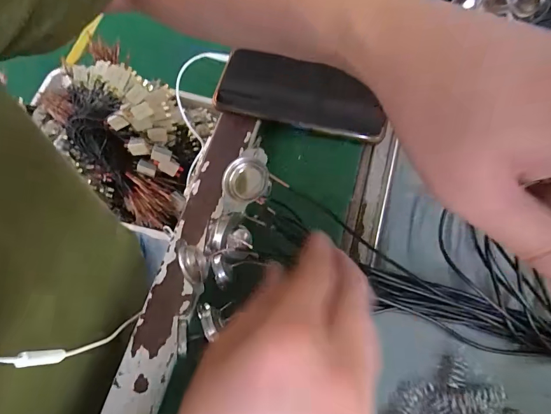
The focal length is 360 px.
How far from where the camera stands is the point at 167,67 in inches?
40.06

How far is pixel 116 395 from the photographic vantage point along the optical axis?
0.264 metres

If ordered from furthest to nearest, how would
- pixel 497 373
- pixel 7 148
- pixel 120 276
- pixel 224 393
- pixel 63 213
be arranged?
pixel 120 276 → pixel 63 213 → pixel 497 373 → pixel 7 148 → pixel 224 393

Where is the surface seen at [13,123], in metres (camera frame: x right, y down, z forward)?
(-0.157, -0.050, 0.213)

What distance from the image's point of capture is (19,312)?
8.72 inches

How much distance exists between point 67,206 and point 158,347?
0.128 m

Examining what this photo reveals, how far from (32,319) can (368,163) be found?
28.0 cm

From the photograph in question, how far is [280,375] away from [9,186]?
7.74 inches

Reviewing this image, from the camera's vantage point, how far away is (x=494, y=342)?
23.9 centimetres

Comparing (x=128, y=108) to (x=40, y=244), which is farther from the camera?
(x=128, y=108)

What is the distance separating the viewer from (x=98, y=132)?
0.717 m

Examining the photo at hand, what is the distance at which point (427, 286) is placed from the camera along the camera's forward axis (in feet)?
0.808

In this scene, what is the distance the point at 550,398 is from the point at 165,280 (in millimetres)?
281

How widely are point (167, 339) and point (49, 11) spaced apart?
0.775ft

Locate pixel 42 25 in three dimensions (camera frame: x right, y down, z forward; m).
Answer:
(-0.148, -0.115, 0.227)

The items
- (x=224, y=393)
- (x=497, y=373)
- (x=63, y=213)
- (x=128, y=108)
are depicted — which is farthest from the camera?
(x=128, y=108)

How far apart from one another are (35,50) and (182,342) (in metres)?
0.224

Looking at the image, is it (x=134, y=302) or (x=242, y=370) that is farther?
(x=134, y=302)

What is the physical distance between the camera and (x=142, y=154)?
2.380 feet

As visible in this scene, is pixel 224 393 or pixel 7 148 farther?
pixel 7 148

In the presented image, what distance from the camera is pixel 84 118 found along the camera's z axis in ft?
2.326

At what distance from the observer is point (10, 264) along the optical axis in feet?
0.717

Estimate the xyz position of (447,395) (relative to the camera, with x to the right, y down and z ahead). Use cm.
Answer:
(10.8, 11.8, 22.3)
